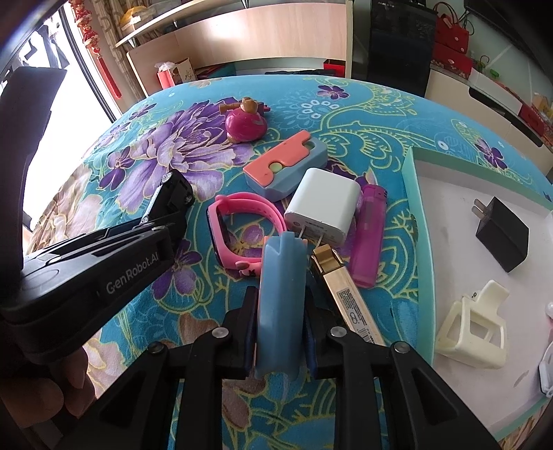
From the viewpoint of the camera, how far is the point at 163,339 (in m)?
0.116

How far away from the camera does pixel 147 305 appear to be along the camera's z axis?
0.128 meters

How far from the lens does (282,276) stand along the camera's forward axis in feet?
0.294

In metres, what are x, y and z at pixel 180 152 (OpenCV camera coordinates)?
(-0.109, -0.098, 0.211)

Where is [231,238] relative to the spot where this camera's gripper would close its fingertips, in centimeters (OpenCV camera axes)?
(-3.3, -3.6, 2.2)

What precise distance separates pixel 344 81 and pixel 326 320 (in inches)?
12.84

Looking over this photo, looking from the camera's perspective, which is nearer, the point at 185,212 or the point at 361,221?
the point at 361,221

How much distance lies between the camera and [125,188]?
20.0 cm

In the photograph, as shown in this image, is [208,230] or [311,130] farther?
[311,130]

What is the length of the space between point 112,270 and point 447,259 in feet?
0.634

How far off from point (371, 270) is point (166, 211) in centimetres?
15.1

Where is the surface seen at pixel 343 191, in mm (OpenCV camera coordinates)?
(44, -31, 132)

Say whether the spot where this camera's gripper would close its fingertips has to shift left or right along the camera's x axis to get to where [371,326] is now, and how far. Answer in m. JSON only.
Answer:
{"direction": "right", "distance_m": 0.048}

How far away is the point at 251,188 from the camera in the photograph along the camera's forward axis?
16.7 cm

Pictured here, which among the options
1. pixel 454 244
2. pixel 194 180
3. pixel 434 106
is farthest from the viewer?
pixel 434 106

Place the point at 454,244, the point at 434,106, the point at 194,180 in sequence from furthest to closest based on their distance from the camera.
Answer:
the point at 434,106, the point at 194,180, the point at 454,244

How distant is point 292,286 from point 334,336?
28 millimetres

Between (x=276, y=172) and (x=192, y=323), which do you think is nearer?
(x=192, y=323)

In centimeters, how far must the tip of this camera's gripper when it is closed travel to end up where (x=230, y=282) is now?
3.2

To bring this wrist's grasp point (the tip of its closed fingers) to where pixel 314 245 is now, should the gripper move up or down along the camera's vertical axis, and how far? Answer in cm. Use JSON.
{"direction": "up", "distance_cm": 3.2}

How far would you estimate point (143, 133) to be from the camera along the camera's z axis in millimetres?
257

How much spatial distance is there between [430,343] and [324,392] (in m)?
0.063

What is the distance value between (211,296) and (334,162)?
0.492 feet

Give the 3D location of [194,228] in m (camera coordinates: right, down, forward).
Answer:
(-0.063, -0.007, 0.157)

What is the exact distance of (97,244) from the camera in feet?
0.229

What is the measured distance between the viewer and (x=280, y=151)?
163mm

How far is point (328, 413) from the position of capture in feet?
0.285
